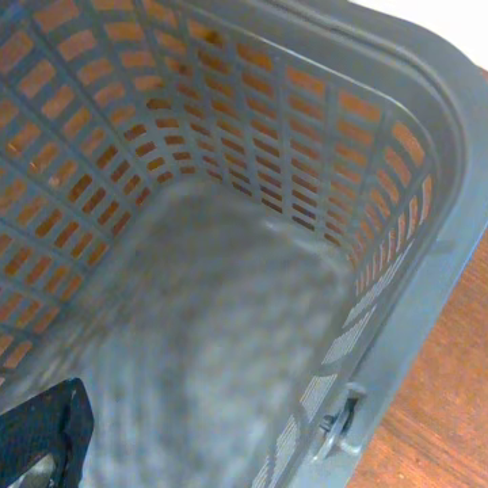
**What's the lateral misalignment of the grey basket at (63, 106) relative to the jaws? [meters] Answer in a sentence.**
The horizontal offset in the image from the tool tip to the grey basket at (63, 106) is 0.190 meters left.

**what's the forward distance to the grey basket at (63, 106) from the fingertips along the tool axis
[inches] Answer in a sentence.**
Along the gripper's pointing direction, the grey basket at (63, 106) lies ahead of the fingertips by 10.8 inches.

